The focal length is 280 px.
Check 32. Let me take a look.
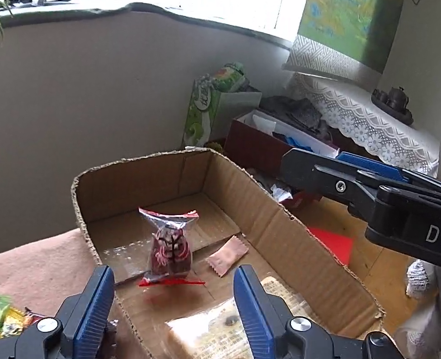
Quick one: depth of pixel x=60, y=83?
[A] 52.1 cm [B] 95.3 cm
A

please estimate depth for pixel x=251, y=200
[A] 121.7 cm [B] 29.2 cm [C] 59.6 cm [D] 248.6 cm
B

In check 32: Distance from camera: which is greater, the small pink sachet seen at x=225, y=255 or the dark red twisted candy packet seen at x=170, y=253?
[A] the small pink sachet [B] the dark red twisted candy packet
A

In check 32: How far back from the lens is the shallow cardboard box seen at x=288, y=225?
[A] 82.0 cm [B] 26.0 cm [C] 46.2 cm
B

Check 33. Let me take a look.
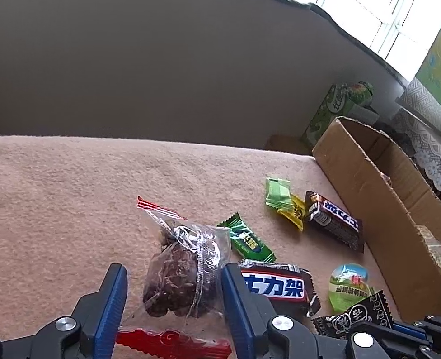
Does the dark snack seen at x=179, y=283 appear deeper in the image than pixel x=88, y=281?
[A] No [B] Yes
A

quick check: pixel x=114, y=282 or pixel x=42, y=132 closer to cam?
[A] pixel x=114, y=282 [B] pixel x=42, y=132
A

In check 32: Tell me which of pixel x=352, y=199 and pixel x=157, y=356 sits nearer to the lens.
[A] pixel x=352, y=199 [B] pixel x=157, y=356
A

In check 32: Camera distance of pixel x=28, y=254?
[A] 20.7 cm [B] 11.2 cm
A

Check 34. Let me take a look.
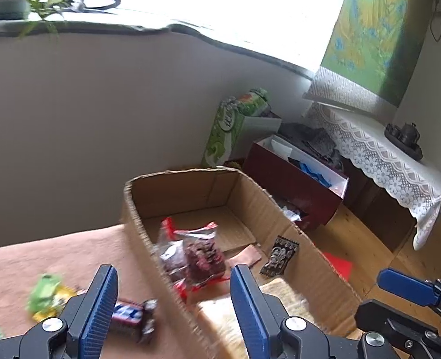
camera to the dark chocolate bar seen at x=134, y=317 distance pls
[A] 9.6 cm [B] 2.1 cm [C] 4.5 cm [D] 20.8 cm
D

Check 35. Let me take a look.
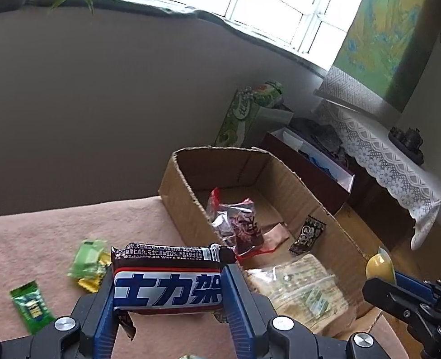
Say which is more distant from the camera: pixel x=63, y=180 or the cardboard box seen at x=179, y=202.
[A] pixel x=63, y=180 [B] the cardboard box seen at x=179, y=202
A

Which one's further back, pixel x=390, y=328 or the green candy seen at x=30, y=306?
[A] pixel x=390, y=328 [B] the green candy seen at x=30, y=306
A

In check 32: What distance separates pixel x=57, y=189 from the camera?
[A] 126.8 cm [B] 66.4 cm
B

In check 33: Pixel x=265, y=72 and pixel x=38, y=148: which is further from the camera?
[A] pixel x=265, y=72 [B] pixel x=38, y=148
A

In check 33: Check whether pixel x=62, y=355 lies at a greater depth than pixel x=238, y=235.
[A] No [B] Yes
A

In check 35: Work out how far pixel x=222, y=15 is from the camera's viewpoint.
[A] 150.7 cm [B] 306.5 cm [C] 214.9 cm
A

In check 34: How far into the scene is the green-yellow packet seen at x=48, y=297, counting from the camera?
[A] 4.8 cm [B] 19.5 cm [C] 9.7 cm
B

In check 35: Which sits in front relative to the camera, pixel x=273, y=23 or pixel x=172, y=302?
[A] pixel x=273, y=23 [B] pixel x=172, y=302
B

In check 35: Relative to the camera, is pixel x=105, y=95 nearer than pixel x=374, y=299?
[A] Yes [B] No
B

